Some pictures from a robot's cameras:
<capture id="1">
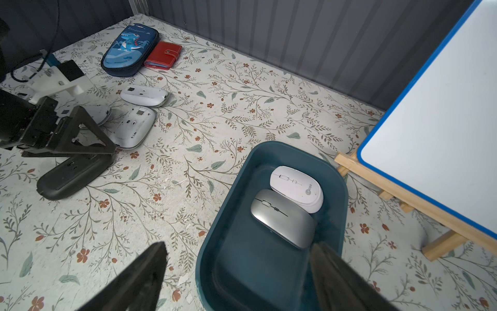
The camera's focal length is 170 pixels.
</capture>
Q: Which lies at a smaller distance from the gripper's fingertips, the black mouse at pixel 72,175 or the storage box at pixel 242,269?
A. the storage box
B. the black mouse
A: A
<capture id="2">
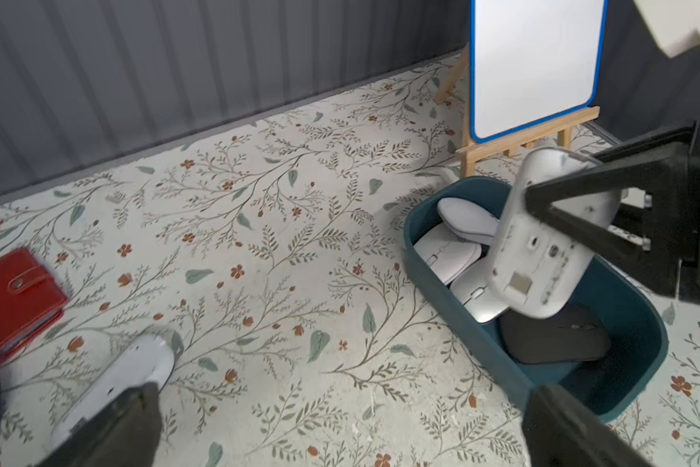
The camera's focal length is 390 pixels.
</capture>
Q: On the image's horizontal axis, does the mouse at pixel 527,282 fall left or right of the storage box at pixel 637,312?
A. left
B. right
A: A
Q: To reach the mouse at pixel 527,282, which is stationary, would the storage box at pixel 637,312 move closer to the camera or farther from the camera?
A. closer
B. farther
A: A
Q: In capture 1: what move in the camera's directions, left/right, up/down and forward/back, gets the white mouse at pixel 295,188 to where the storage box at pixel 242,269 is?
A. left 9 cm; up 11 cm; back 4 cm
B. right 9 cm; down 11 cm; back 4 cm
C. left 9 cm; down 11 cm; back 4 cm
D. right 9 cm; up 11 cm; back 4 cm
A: C
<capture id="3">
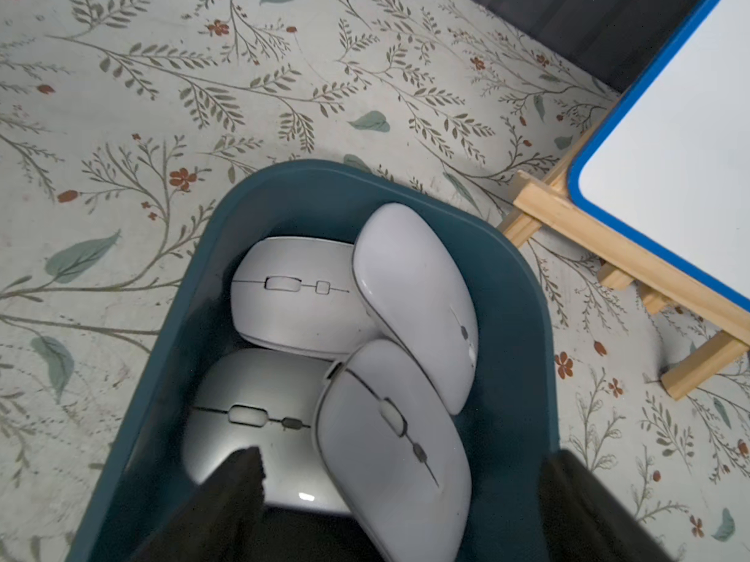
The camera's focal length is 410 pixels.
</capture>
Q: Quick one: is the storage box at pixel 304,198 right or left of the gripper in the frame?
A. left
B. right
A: A
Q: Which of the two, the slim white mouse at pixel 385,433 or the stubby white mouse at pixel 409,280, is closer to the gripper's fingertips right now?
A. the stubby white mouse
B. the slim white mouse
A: B
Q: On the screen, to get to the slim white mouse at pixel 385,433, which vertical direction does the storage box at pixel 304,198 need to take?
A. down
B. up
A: A
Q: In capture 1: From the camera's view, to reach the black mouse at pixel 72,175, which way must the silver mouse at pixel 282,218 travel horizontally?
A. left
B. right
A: A
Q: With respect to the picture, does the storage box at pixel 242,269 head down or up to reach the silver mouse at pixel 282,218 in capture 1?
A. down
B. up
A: B
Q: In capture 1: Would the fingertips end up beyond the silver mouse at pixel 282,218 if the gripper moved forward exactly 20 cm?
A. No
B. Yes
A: B
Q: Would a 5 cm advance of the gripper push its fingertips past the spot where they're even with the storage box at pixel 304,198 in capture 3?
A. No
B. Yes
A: A
